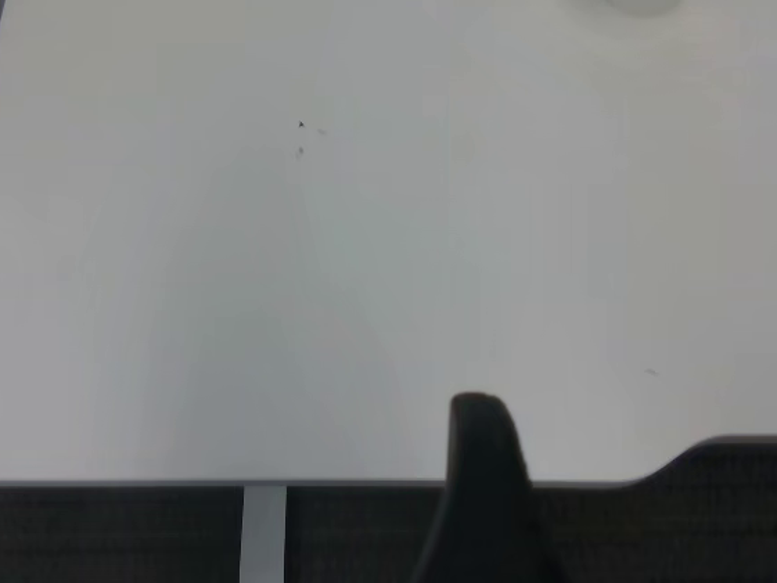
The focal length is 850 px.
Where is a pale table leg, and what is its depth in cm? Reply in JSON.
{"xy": [265, 500], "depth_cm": 129.1}
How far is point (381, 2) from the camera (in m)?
0.62
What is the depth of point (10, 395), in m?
0.50
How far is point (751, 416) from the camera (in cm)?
47.5
